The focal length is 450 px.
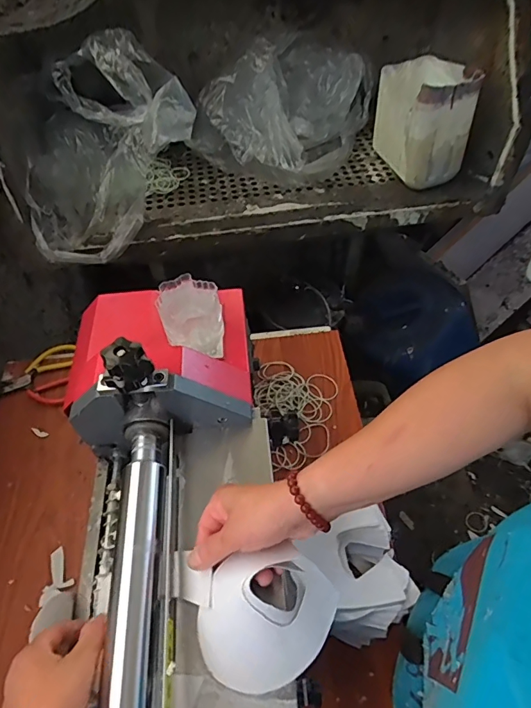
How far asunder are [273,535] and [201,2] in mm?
1087

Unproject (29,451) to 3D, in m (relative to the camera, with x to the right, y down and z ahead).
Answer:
(-0.373, 0.154, 0.715)

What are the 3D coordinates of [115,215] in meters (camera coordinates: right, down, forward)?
(-0.294, -0.272, 0.885)

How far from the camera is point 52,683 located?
33.3cm

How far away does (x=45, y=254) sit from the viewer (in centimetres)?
80.2

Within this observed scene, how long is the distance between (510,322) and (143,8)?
146.9 cm

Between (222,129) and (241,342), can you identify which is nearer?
(241,342)

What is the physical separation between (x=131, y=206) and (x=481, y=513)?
126.8 cm

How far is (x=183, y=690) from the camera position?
1.213 ft

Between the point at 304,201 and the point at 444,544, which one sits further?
the point at 444,544

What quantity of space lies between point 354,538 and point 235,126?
815 mm

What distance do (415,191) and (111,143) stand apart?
61.0cm

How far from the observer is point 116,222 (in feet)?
2.902

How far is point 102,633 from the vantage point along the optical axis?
369 millimetres

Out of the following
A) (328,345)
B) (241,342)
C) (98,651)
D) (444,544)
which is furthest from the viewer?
(444,544)

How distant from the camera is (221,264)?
149.5 centimetres

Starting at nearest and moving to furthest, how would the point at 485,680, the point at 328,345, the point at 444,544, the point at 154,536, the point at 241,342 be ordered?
the point at 485,680
the point at 154,536
the point at 241,342
the point at 328,345
the point at 444,544

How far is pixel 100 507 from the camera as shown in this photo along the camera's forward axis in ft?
1.694

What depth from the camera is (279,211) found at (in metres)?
0.908

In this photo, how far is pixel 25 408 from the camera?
75.7 centimetres

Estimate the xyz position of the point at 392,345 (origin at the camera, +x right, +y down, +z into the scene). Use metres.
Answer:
(0.337, -0.021, 1.198)

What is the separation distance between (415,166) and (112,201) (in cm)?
58.9

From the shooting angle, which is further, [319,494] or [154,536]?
[154,536]
